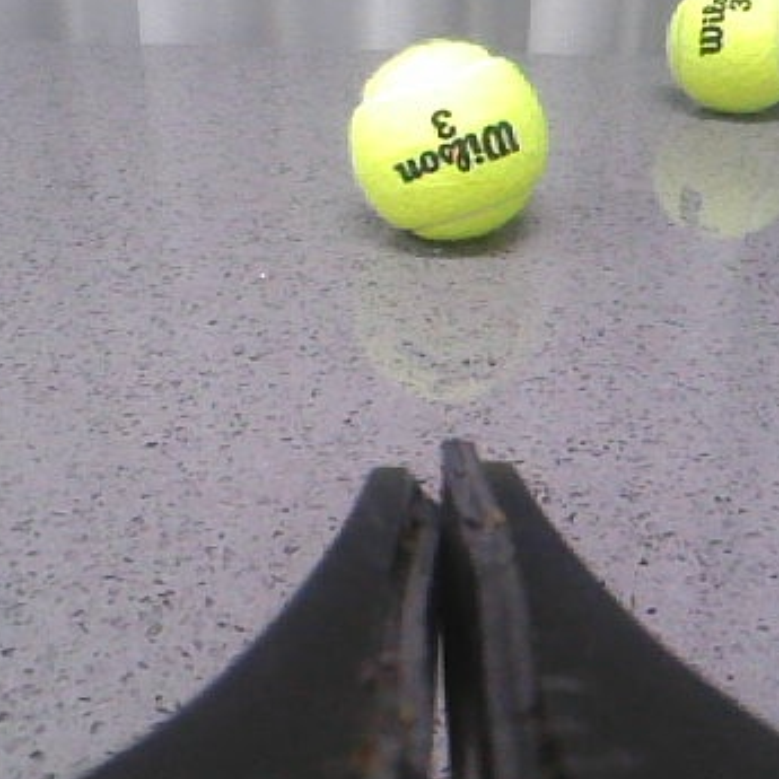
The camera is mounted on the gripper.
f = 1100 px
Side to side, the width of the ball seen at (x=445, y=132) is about 6.4 centimeters.
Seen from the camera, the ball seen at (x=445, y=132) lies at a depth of 35.6 centimeters.
